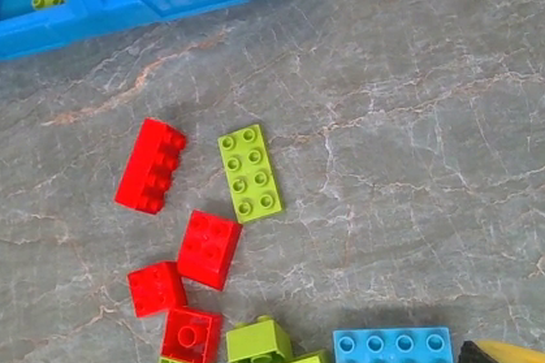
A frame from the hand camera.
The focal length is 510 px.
Suppose the light-blue brick at x=375, y=358 and the lime green lego at x=252, y=189 switched positions. On which side of the light-blue brick at x=375, y=358 would the lime green lego at x=252, y=189 then be, left or right?

right

Which direction, left or right, must x grow across the image so that the light-blue brick at x=375, y=358 gets a smaller x than the lime green lego at x=252, y=189?

left

